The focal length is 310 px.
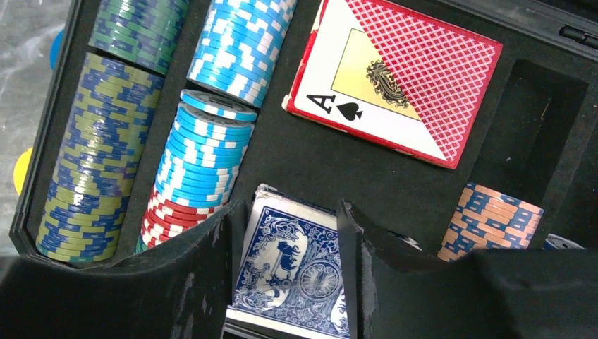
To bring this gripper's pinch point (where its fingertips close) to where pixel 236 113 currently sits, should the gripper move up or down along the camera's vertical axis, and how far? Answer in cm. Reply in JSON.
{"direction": "up", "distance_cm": 4.5}

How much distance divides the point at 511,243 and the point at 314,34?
0.451 ft

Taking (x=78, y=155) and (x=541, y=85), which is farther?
(x=541, y=85)

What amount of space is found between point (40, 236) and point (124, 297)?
15.0 centimetres

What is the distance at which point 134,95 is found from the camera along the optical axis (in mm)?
148

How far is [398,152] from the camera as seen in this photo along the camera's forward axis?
15.9 centimetres

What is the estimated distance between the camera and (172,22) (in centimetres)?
14.9

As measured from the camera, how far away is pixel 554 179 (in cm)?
15.9

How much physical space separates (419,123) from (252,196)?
0.093 m

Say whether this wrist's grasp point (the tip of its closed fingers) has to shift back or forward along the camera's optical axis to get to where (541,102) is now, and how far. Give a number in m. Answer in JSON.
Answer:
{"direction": "forward", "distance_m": 0.027}

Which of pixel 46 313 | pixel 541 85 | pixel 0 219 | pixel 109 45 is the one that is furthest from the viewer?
pixel 0 219

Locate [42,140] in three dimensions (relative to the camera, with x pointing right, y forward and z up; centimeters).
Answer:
(-14.0, 16.2, 1.4)

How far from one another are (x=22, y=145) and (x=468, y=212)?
292 millimetres

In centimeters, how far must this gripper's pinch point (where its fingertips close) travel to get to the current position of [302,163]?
2.4

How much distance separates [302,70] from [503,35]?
10.4 centimetres

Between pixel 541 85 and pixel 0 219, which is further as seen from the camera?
pixel 0 219

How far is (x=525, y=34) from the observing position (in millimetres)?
154

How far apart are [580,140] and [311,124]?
0.459 feet

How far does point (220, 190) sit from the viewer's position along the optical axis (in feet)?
0.506

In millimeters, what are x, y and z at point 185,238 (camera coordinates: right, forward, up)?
(-36, 93, -21)

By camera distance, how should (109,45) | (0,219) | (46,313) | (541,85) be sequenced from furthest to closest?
(0,219) > (541,85) > (109,45) > (46,313)

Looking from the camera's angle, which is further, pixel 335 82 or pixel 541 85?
pixel 541 85

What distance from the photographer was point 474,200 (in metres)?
0.153

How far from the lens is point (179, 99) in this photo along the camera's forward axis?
15.8 centimetres

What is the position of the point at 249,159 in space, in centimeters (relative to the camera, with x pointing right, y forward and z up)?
(-2.9, 16.0, 0.5)

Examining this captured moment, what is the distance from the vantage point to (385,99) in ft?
0.488

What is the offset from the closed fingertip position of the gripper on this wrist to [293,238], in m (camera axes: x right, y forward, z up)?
(0.000, 0.006, -0.017)
